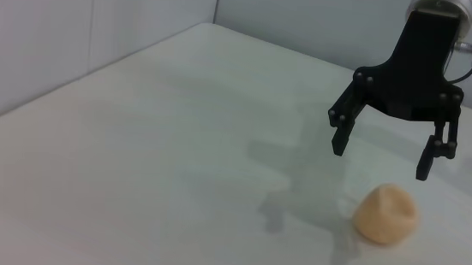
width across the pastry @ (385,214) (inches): 2.1
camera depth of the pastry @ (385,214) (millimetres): 486
